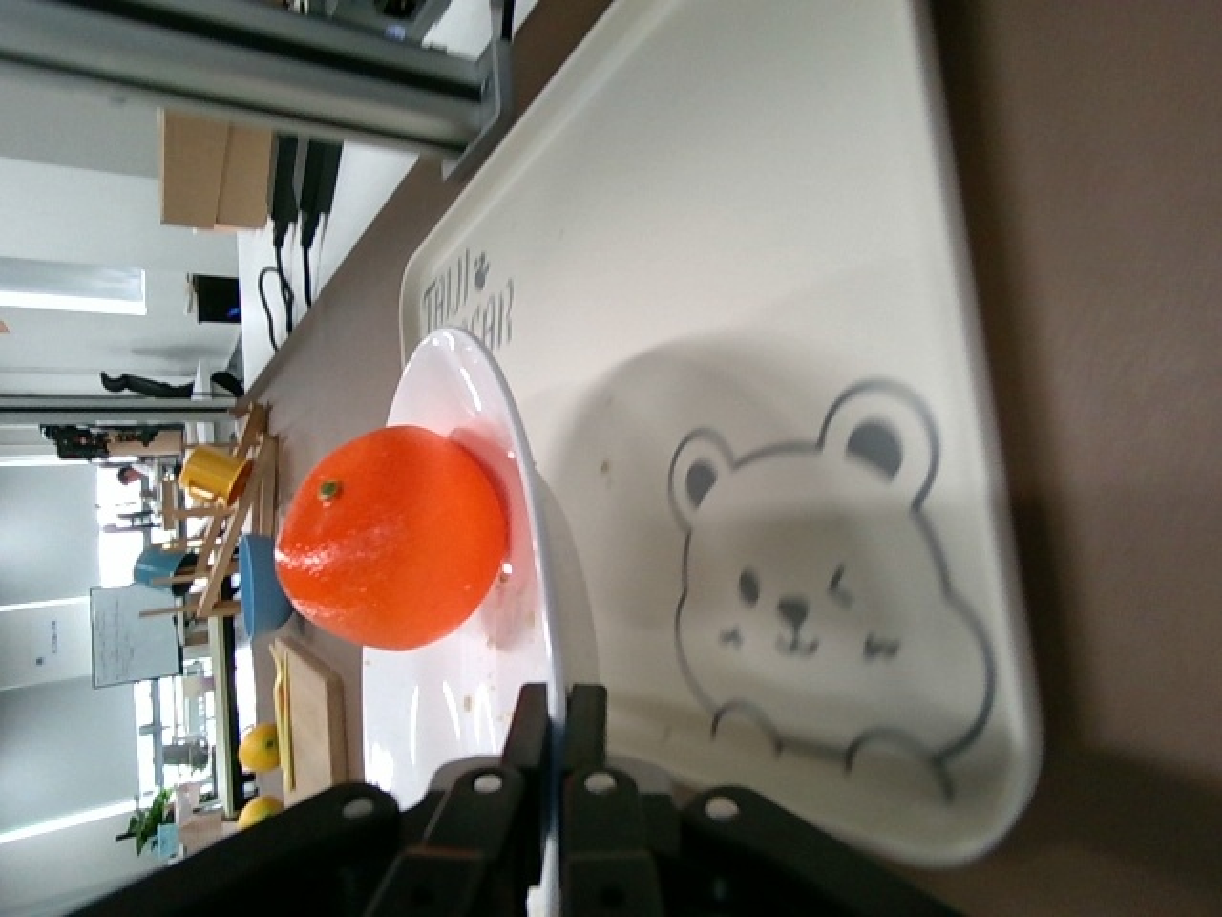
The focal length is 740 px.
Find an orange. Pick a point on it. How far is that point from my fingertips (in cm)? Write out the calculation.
Where the fingertips would meet: pixel (567, 730), depth: about 16.4 cm
Orange: pixel (392, 539), depth: about 20.6 cm
Ahead = object depth - fingertip depth = 20.6 - 16.4 = 4.2 cm
Right of the fingertips: about -5.2 cm
Down from the fingertips: about -3.8 cm
Straight-line distance = sqrt(ahead^2 + right^2 + down^2) = sqrt(4.2^2 + (-5.2)^2 + (-3.8)^2) = 7.7 cm
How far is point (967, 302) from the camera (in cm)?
15.6
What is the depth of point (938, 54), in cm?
15.8
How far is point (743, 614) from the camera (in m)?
0.22
